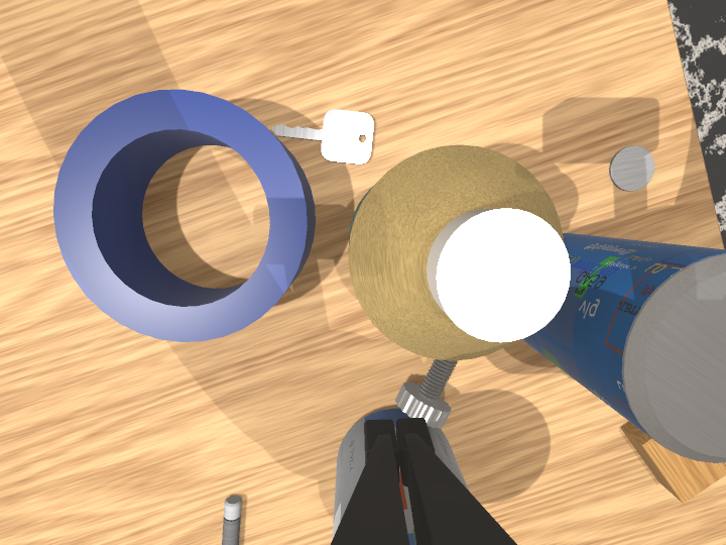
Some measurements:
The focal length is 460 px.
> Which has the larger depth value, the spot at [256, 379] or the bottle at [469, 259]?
spot at [256, 379]
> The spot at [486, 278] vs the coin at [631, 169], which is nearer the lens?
spot at [486, 278]
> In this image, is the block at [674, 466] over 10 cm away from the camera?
Yes.
